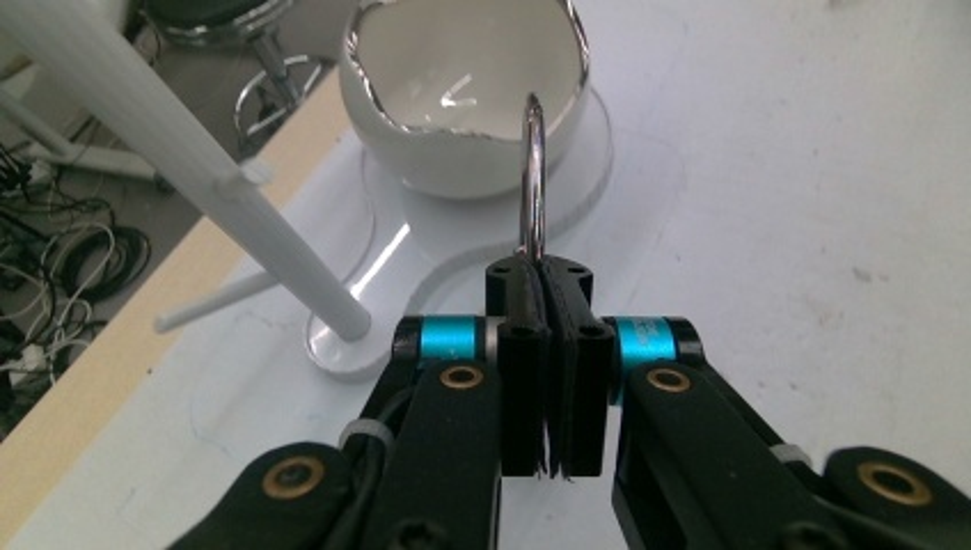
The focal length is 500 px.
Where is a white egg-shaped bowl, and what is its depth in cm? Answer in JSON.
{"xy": [447, 60], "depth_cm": 30.1}
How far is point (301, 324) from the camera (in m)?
0.298
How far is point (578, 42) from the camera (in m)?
0.268
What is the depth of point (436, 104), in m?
0.298
